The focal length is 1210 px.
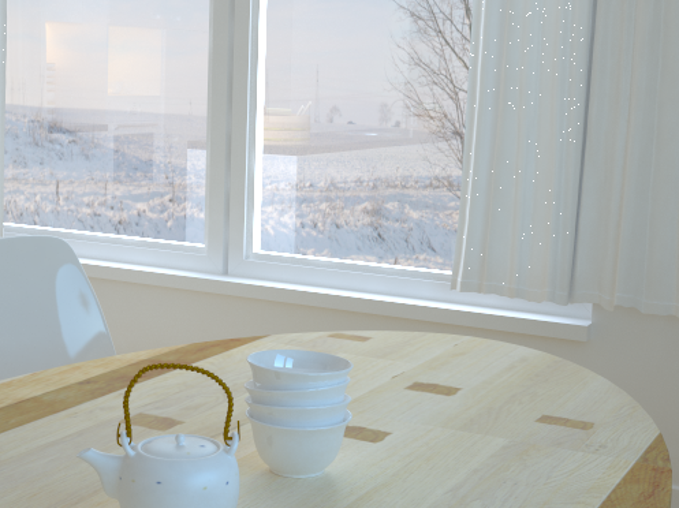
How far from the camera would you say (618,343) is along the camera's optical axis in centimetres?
377

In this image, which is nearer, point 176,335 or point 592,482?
point 592,482

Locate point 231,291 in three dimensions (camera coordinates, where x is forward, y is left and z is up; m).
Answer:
(4.30, 0.38, -0.13)

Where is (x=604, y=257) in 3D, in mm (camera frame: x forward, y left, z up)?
(3661, -792, -9)

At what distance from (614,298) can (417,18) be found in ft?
3.73

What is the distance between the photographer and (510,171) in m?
3.75

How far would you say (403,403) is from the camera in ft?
6.92

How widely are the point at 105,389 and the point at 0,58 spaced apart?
2.89m

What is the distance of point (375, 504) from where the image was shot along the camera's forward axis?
161 centimetres

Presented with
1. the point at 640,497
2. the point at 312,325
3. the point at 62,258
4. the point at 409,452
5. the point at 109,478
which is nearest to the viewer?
the point at 109,478

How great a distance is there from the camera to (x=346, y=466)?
69.4 inches

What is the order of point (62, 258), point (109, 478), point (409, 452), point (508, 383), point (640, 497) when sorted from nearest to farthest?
point (109, 478), point (640, 497), point (409, 452), point (508, 383), point (62, 258)

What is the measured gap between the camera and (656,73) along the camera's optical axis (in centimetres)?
355

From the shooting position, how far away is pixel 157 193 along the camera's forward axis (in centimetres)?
456

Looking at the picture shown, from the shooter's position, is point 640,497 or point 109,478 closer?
point 109,478

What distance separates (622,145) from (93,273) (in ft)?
6.72

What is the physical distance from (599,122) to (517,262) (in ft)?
1.61

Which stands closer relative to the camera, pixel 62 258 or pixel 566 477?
pixel 566 477

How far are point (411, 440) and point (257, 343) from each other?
2.27 feet

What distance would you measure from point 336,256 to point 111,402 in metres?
2.26

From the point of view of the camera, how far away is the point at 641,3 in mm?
3533

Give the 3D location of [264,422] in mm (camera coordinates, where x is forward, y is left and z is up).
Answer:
(1683, 105, -233)

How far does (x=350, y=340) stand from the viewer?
2.59 m
